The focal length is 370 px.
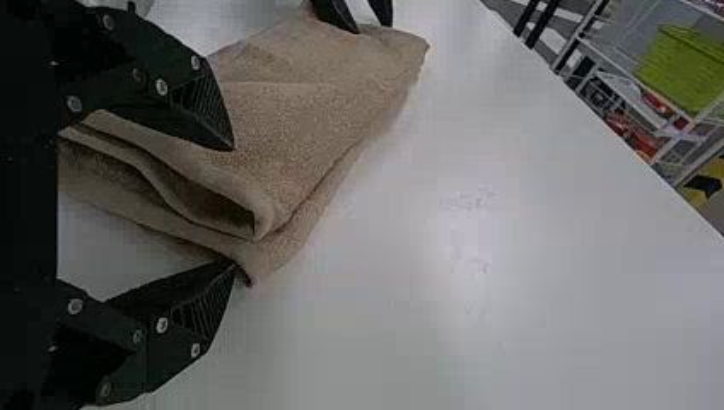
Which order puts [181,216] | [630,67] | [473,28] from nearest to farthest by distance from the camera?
[181,216] → [473,28] → [630,67]

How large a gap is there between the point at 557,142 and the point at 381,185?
271mm

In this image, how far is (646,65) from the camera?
145.7 cm

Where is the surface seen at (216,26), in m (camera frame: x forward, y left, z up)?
(0.400, 0.165, 0.192)

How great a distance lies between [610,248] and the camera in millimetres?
328

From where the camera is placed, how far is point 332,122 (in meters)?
0.295

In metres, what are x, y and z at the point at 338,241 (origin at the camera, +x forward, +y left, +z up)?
(0.245, 0.019, -0.025)

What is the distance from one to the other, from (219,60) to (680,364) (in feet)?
1.423

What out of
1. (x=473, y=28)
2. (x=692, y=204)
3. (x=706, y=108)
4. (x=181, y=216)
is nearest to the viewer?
(x=181, y=216)

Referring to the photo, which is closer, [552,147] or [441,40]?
[552,147]

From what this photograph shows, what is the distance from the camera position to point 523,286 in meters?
0.265

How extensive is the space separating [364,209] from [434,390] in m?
0.129

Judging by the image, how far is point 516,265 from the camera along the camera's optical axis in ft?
0.913

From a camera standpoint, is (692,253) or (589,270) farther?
(692,253)

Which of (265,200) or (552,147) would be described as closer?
(265,200)

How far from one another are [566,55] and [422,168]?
1.975m

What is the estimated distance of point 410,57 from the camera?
1.430ft

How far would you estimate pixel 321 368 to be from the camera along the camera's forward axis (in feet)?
0.611

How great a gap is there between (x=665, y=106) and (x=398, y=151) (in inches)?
82.58

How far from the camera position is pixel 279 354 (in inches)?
7.27

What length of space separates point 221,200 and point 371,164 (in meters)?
0.130

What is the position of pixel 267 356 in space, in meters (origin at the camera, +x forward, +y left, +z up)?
(0.183, 0.050, -0.076)

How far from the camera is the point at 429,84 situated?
455mm
